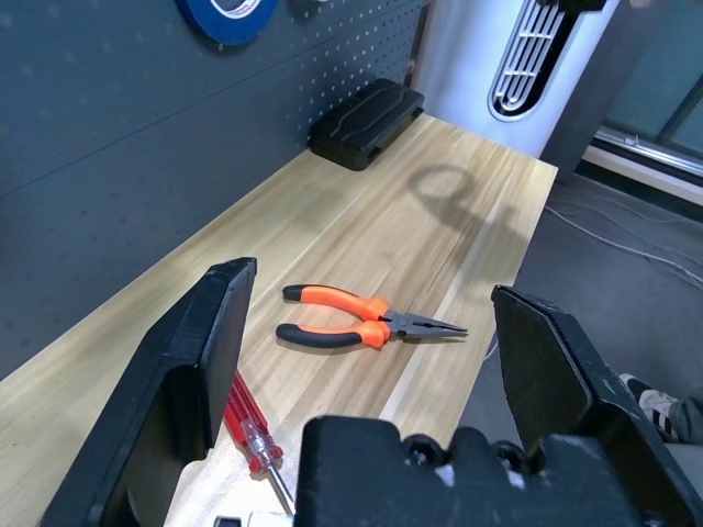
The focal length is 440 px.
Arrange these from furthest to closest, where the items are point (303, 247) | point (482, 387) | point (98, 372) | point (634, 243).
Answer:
1. point (634, 243)
2. point (482, 387)
3. point (303, 247)
4. point (98, 372)

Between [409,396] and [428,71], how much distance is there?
79.7 centimetres

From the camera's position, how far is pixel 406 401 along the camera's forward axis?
34.0 cm

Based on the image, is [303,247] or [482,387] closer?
[303,247]

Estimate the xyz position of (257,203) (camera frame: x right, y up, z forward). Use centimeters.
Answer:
(-9.7, 6.9, 47.4)

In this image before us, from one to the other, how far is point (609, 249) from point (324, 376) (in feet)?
4.720

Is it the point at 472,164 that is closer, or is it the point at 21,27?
the point at 21,27

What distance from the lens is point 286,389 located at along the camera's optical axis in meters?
0.346

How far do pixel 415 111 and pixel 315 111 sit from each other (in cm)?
17.1

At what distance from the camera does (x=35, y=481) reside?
27.3 cm

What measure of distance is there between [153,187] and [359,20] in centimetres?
35.8

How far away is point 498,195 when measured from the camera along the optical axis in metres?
0.542

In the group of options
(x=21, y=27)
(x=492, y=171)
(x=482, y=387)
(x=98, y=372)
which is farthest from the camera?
(x=482, y=387)

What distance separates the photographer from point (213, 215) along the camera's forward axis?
42.8 cm

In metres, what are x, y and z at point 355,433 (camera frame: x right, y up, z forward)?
(0.001, -0.024, 0.063)

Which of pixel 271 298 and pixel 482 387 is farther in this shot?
pixel 482 387

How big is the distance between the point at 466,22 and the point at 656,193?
125.8cm

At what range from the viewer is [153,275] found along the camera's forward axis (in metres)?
0.378

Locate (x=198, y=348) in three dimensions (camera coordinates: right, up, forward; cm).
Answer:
(-2.8, -1.5, 8.2)

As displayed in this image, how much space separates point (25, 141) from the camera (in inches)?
9.72

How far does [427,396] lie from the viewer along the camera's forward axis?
1.123 ft

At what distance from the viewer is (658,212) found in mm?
1602

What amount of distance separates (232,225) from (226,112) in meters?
0.113
